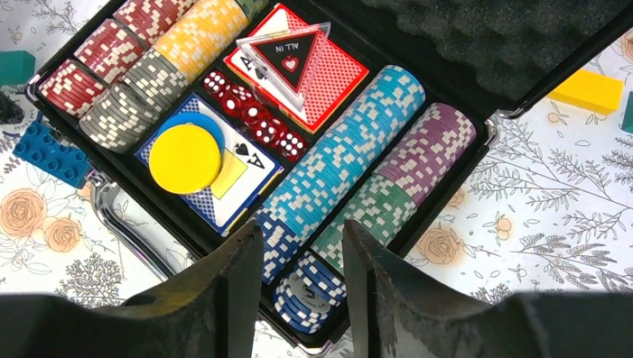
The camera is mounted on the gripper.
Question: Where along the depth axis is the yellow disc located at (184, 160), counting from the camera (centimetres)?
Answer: 27.0 centimeters

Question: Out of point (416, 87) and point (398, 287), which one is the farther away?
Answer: point (416, 87)

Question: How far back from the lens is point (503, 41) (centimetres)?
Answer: 24.3 centimeters

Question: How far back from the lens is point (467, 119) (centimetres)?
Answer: 26.6 centimeters

